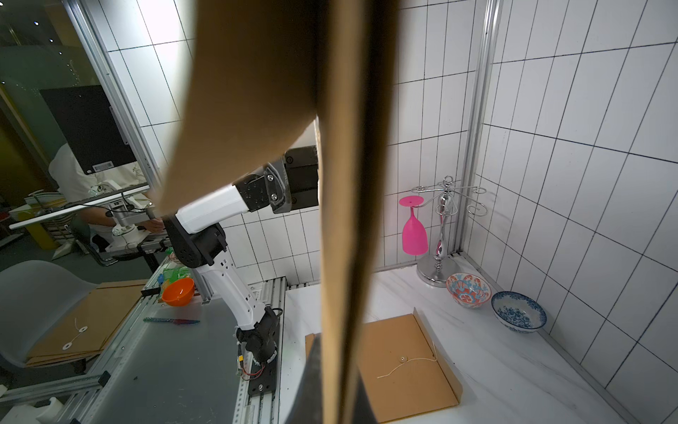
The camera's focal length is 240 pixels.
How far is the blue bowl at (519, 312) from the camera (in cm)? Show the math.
Real size ≈ 10.9 cm
Edges: (509, 329), (526, 296)
Size in pixels = √((526 - 509)² + (329 - 296)²) = 37 px
Depth = focal length · real size / size in pixels = 240 · 10.9 / 37 = 70.7 cm
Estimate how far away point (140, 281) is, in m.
1.066
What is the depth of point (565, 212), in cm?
55.7
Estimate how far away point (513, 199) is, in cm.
69.4
